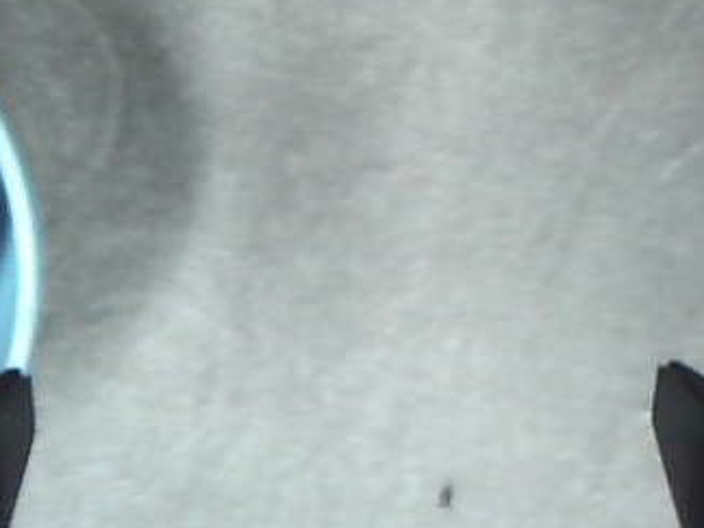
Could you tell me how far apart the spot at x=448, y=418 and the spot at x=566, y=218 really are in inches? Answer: Roughly 2.0 inches in a straight line.
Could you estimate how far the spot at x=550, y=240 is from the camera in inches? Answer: 8.7 inches or so.
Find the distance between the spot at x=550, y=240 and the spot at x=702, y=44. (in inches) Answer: 2.2 inches or so.
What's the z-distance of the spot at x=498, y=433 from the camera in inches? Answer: Estimated at 8.8 inches.
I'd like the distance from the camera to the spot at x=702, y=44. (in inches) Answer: Around 8.6 inches.
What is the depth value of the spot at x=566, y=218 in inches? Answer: About 8.7 inches from the camera.
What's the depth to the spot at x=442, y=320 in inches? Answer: Close to 8.7 inches.
